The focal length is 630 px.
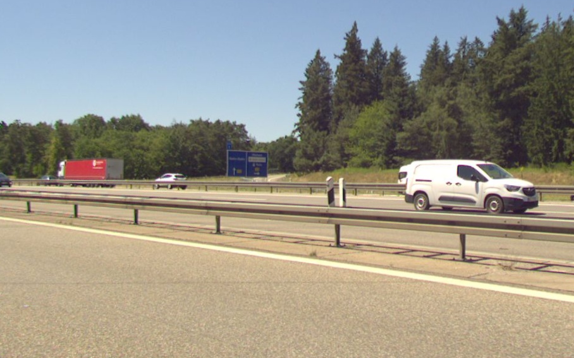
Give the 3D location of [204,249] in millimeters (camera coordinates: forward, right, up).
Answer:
(13222, -1633, -1386)

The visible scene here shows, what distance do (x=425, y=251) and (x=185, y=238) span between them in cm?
612

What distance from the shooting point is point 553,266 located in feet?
33.6

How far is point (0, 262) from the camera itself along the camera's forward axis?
12029mm

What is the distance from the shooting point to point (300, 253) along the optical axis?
12.5 meters

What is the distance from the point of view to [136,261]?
464 inches

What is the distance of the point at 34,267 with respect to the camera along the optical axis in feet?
37.3

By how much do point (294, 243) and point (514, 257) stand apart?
518 cm

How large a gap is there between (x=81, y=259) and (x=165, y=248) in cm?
185

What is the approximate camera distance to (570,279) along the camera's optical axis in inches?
343

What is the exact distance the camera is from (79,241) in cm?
1550

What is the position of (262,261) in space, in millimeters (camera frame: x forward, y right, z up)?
(11167, -403, -1397)

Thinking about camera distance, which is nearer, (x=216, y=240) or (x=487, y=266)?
(x=487, y=266)

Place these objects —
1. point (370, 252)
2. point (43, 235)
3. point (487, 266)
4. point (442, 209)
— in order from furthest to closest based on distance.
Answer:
1. point (442, 209)
2. point (43, 235)
3. point (370, 252)
4. point (487, 266)

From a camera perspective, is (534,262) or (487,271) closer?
(487,271)

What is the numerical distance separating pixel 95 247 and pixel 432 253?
722cm

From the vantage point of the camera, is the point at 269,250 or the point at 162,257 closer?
the point at 162,257

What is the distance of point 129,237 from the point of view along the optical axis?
16.3 m

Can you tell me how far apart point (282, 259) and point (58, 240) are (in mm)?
6886

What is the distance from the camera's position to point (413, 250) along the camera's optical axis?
42.9 feet

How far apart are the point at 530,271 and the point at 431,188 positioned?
12.1m

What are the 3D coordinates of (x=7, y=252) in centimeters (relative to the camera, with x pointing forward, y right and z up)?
(1375, -566, -146)

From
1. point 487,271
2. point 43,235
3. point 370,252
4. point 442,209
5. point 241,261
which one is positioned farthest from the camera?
point 442,209
